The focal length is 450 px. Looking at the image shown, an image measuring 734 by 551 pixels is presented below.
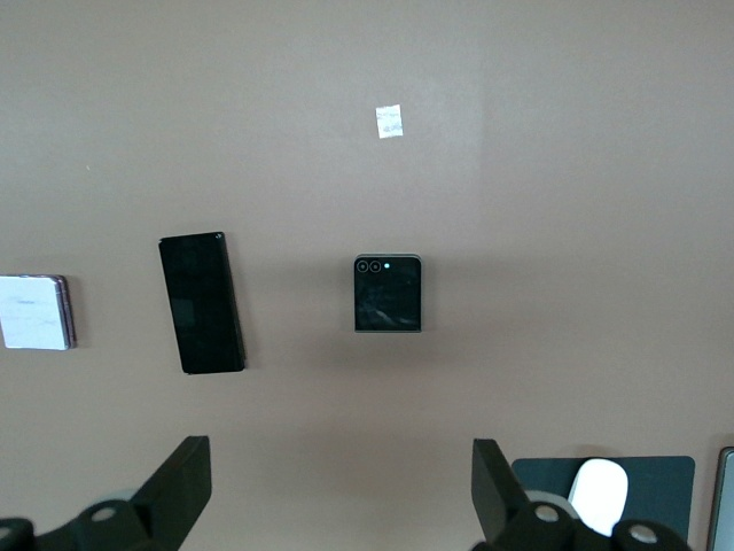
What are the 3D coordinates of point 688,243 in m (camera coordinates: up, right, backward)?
(0.037, 0.326, -0.451)

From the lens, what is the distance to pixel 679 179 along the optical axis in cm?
43.8

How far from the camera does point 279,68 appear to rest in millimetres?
437

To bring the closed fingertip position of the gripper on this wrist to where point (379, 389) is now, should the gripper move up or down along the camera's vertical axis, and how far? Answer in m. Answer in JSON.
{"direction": "down", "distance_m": 0.062}

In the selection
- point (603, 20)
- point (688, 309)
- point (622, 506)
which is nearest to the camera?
point (603, 20)

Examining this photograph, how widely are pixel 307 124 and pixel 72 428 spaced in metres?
0.466

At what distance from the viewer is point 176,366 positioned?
0.516 meters

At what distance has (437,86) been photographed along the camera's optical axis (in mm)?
432

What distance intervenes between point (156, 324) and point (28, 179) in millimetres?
205

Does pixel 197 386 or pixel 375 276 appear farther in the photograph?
pixel 197 386

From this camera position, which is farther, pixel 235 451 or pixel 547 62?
pixel 235 451

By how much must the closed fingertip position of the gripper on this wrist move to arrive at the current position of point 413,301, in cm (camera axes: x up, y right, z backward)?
(4.0, 5.6, -30.8)

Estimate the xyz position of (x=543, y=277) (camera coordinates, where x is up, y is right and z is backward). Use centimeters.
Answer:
(0.3, 18.2, -46.7)

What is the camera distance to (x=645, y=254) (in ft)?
1.496

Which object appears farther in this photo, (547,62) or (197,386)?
(197,386)

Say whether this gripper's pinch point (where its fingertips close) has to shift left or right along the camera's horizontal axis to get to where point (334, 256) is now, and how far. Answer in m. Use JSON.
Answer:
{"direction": "left", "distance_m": 0.028}

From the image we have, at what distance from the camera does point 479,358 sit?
1.612 feet

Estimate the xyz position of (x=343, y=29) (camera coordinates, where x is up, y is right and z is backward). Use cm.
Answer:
(24.2, -2.6, -42.5)

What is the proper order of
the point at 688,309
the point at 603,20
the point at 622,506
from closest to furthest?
the point at 603,20 < the point at 688,309 < the point at 622,506

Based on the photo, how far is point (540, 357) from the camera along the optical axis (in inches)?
19.16

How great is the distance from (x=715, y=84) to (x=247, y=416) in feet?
1.950

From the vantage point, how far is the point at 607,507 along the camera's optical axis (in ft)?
1.635

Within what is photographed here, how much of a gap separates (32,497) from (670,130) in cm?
85.3

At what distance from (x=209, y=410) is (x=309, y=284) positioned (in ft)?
0.655

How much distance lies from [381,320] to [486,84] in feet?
0.851

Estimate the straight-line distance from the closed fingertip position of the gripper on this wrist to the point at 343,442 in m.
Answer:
0.383

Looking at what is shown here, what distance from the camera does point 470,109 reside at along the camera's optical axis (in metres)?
0.435
